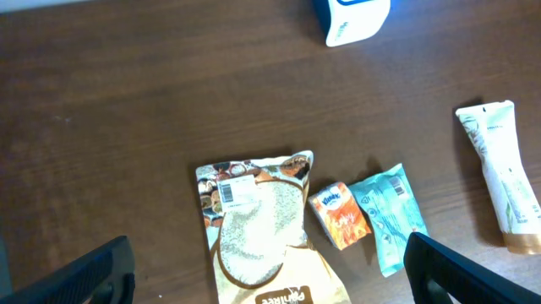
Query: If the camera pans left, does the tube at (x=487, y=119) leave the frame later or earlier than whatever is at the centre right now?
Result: Earlier
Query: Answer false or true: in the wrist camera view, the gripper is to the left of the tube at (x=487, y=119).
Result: True
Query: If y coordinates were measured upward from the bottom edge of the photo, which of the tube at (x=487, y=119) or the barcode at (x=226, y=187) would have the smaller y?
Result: The barcode
